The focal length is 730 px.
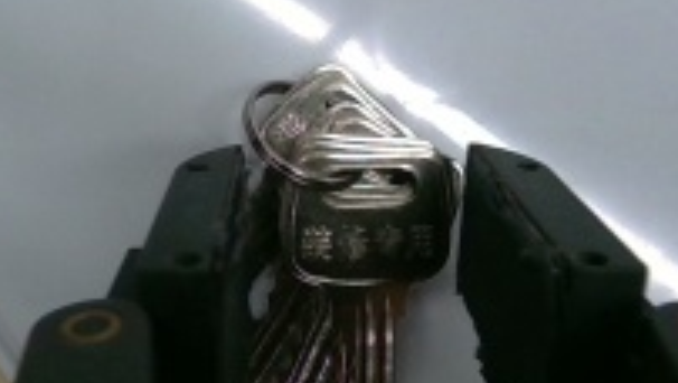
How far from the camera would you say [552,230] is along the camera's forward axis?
3.04 inches

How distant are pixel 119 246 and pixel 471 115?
0.059 meters

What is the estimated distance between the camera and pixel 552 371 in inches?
2.92

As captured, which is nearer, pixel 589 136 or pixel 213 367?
pixel 213 367

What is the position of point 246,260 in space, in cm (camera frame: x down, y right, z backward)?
(0.8, -1.1, -8.6)

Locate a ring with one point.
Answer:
(266,122)

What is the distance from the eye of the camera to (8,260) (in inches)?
4.40

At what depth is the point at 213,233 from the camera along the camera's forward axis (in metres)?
0.076

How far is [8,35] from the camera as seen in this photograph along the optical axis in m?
0.111

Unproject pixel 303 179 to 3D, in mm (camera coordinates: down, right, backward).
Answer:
(-2, -4, -90)

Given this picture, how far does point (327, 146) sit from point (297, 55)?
0.029m

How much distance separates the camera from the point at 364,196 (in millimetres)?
90

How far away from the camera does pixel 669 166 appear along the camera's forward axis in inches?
4.68

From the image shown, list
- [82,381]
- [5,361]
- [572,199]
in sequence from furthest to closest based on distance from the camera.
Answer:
[5,361] → [572,199] → [82,381]

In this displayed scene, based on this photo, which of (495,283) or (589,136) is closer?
(495,283)

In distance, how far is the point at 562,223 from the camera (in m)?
0.079

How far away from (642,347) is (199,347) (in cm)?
4.2

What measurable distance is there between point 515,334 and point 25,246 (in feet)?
0.247
